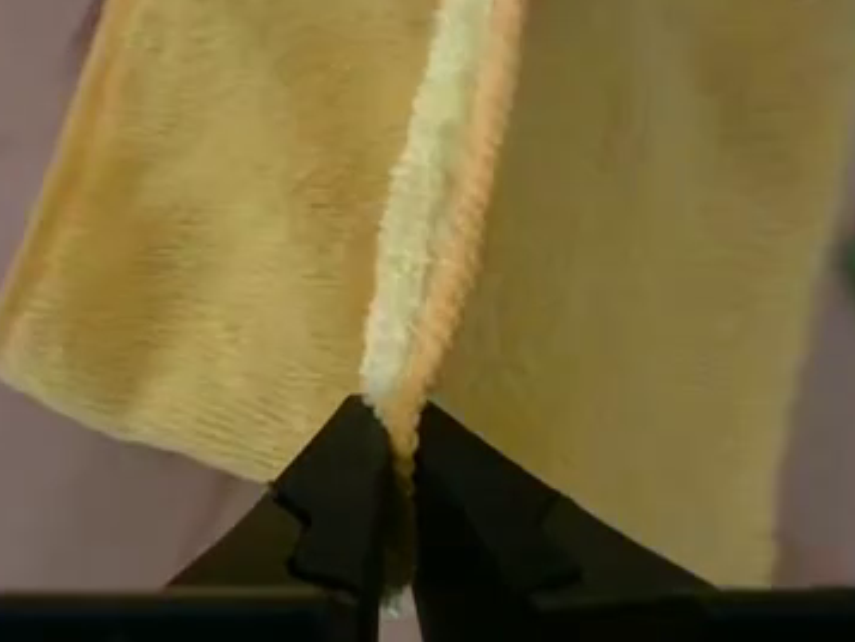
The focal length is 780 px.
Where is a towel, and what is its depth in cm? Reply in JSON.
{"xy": [520, 188], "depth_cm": 16.6}
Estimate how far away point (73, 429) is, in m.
0.17
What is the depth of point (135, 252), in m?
0.17
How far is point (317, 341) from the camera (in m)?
0.16
